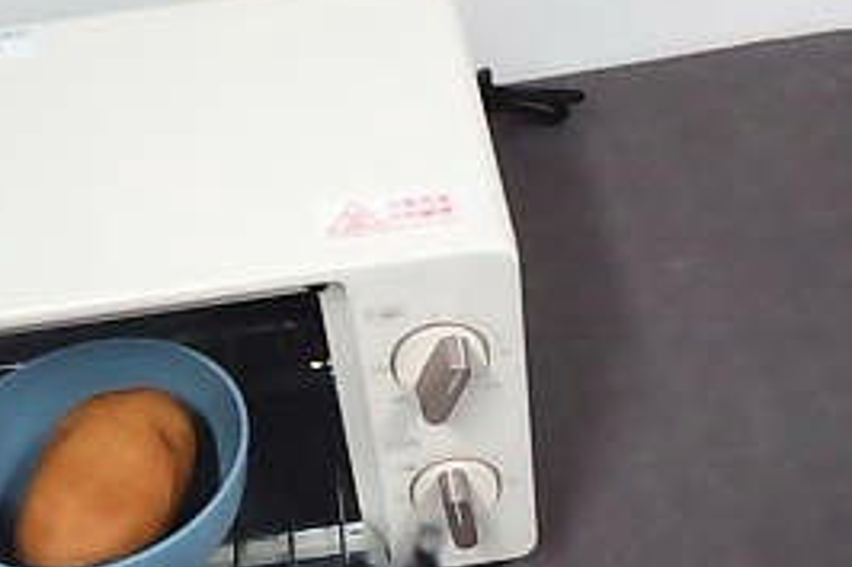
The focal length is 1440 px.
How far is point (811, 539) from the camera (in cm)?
65.6
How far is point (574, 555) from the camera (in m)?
0.660
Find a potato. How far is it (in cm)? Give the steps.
Location: (110, 475)
Edges: (40, 455), (181, 516)
Size in pixels = sqrt((181 - 40)^2 + (516 - 455)^2) = 154 px
True size ≈ 6.1 cm
Distance from the camera = focal length * true size / size in pixels = 1440 * 6.1 / 154 = 57.0 cm
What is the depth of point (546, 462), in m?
0.703
